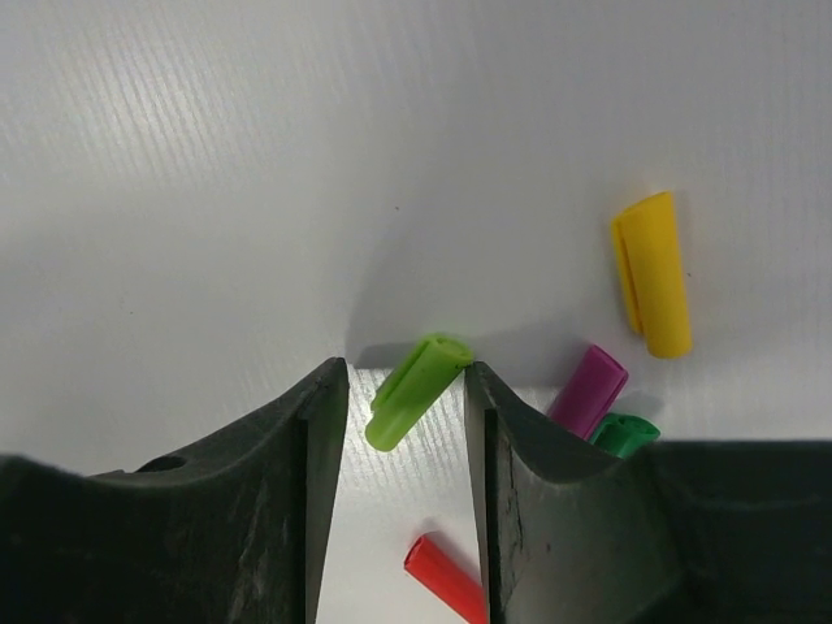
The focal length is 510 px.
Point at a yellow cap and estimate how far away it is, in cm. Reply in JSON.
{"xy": [645, 239], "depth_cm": 12.2}
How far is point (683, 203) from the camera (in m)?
0.125
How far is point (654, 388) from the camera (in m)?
0.142
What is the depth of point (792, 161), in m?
0.118
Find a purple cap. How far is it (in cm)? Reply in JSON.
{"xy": [585, 399], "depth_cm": 13.9}
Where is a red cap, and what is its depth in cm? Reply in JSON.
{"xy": [429, 564], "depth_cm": 16.8}
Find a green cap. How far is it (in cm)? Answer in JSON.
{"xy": [425, 373], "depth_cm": 14.6}
